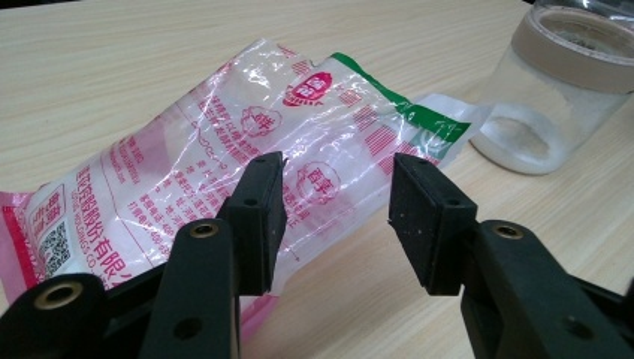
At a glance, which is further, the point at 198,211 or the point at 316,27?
the point at 316,27

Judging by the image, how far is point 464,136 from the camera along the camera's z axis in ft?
0.476

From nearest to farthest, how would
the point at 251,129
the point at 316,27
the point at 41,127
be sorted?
1. the point at 251,129
2. the point at 41,127
3. the point at 316,27

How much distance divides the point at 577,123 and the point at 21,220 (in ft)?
1.067

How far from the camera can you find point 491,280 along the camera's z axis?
0.210 feet

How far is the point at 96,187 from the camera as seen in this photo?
0.139m

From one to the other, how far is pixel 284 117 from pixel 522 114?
0.556 feet

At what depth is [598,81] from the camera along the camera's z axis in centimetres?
18.5

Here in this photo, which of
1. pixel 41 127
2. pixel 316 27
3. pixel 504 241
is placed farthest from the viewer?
pixel 316 27

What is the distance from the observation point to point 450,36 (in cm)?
39.4

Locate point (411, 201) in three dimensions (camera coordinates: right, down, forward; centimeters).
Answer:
(2.7, 0.6, 9.3)

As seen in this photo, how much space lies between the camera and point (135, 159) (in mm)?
141

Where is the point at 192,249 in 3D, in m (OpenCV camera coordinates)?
(-0.026, 0.014, 0.067)

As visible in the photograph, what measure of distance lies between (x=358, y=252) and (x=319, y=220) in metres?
0.060

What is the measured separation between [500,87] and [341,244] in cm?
15.8

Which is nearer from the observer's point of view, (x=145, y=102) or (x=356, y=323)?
(x=356, y=323)

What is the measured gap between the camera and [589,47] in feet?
0.628

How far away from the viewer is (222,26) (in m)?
0.354

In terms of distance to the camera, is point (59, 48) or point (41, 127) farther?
point (59, 48)

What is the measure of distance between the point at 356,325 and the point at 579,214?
181 mm

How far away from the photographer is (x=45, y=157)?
0.212 meters

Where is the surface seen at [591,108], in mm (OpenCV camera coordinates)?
(167, -43, 196)

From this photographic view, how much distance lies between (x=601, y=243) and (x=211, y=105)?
0.253 metres
